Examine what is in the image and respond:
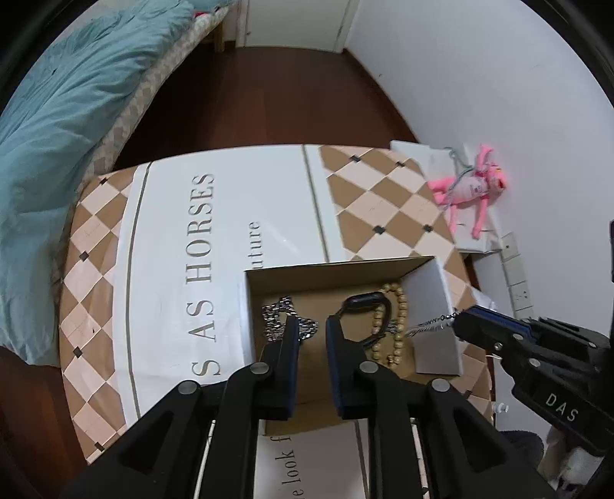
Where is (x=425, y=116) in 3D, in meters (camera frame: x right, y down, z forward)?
(0.562, -0.693, 0.872)

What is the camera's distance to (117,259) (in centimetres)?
20.5

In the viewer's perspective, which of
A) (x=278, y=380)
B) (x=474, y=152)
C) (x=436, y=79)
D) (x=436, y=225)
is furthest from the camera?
(x=436, y=79)

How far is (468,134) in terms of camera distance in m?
0.659

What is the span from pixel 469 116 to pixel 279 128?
817mm

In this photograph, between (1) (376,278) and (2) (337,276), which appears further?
(1) (376,278)

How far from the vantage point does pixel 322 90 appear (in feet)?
3.740

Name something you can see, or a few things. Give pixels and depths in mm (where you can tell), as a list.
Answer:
- checkered tablecloth [383, 200]: 301 mm
- open cardboard box [438, 303]: 196 mm
- black wristband [365, 303]: 211 mm
- silver charm chain [426, 326]

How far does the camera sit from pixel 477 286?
29.00 inches

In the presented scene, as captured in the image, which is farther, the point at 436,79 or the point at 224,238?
the point at 436,79

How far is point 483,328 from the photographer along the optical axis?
108mm

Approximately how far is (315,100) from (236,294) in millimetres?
1257

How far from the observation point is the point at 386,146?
1.046 meters

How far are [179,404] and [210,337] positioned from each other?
158mm

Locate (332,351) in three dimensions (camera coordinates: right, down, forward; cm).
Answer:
(1.0, 3.8, 9.3)

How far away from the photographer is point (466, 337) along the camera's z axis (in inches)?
4.65

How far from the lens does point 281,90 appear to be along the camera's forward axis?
1069 millimetres

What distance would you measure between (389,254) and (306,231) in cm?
10.3
